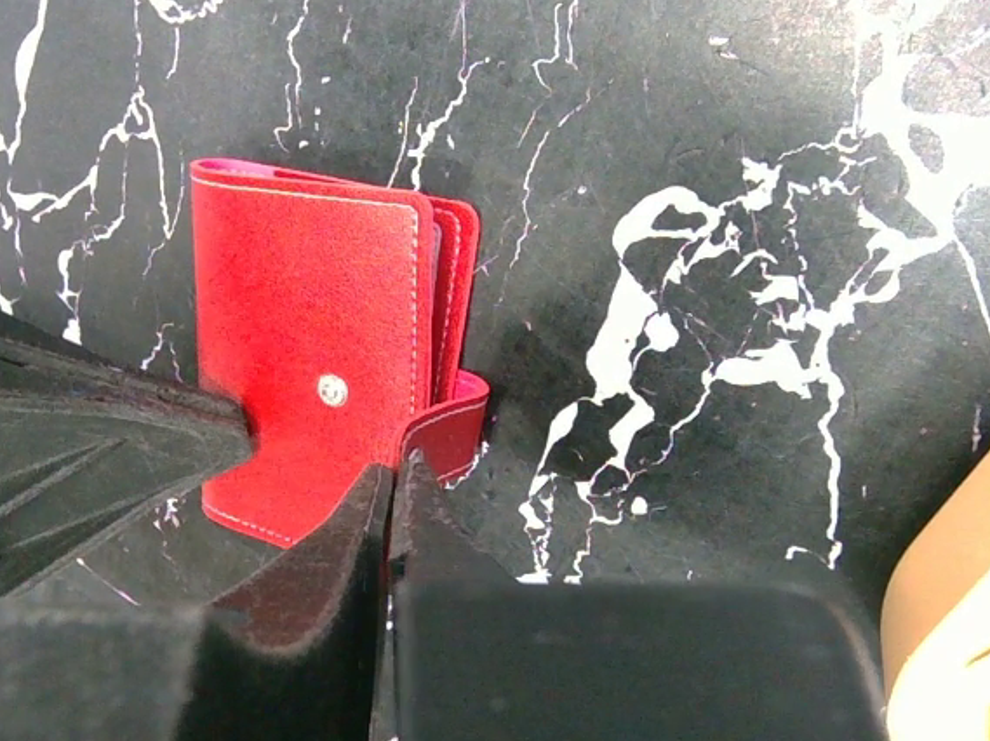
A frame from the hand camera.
Q1. Looking down the gripper's axis, how far ahead of the tips is the card holder at column 336, row 260 in m? A rough figure will do.
A1. Something like 0.06 m.

Q2. Test item: indicate whether the card holder at column 336, row 260 is located left or right of the gripper.
A2. The answer is left.

